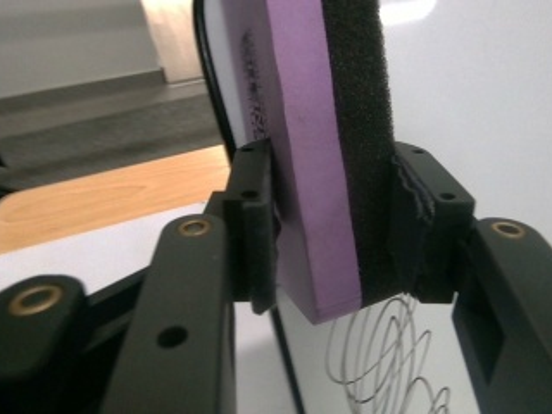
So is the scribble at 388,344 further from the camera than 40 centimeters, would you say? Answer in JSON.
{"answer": false}

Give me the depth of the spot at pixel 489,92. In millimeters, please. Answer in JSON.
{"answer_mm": 151}

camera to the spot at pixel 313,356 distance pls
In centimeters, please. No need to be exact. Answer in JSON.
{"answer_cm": 15}

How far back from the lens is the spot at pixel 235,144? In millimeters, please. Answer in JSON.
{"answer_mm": 129}

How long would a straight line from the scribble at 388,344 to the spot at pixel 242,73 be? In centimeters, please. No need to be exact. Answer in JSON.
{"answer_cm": 12}

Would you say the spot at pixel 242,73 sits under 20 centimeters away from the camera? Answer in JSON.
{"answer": true}

